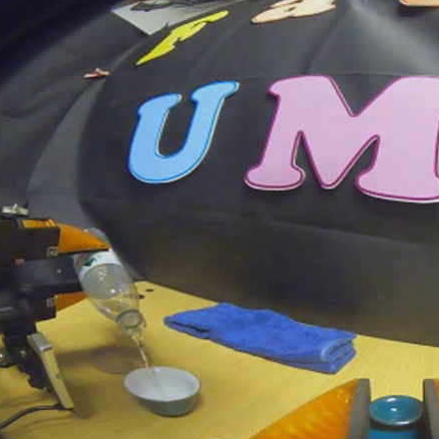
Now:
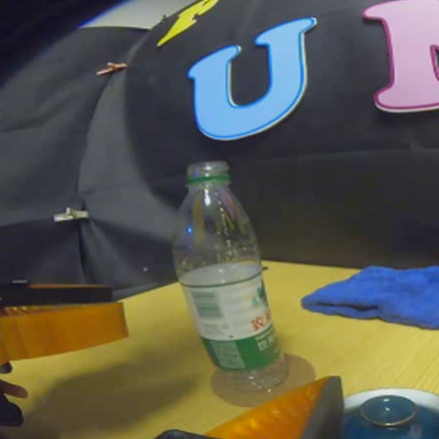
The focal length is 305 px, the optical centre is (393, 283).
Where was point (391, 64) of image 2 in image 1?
[266, 144]
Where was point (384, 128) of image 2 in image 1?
[247, 198]
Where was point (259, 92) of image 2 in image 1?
[177, 146]
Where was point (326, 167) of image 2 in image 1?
[207, 221]
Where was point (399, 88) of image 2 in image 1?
[263, 168]
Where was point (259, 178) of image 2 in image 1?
[158, 217]
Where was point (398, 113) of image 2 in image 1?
[258, 189]
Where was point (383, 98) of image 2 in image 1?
[251, 175]
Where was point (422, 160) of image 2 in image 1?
[266, 228]
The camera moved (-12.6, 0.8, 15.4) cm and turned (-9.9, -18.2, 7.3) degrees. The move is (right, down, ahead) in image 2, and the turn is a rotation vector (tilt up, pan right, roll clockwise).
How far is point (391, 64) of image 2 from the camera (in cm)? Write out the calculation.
In image 1: (266, 144)
Lens distortion: too large to triangulate
Depth: about 31.3 cm
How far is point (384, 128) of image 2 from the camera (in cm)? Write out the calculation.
In image 1: (247, 198)
Lens distortion: too large to triangulate
Depth: about 38.0 cm
